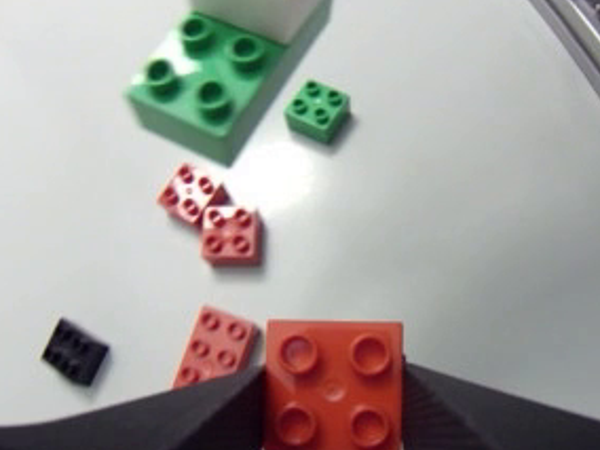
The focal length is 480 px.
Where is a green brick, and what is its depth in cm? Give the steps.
Position in the image: (320, 106)
Endpoints: (292, 100), (342, 122)
Size in pixels = √((342 − 292)² + (122 − 100)²) = 55 px
Real size ≈ 3.5 cm
Distance = focal length × real size / size in pixels = 480 × 3.5 / 55 = 30.5 cm
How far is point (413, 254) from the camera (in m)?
0.279
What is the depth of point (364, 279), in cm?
27.6
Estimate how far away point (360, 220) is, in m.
0.287
